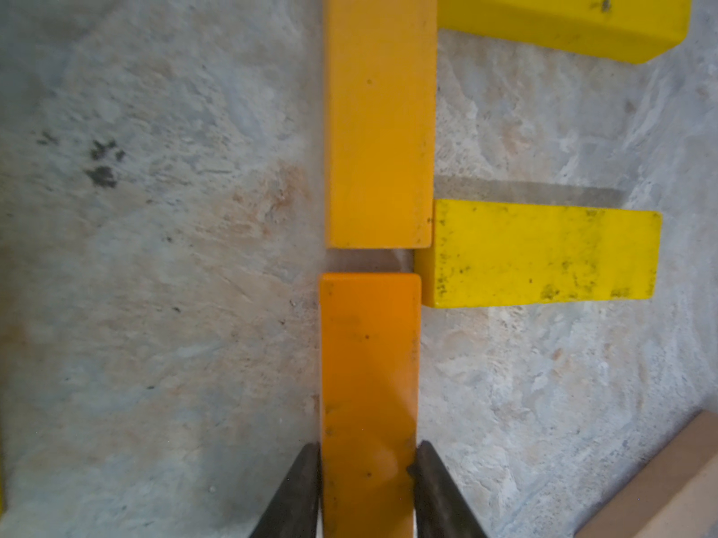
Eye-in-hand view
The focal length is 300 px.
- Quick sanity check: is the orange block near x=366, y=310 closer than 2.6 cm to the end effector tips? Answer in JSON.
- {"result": false}
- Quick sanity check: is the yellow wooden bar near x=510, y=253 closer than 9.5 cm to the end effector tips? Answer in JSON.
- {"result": true}
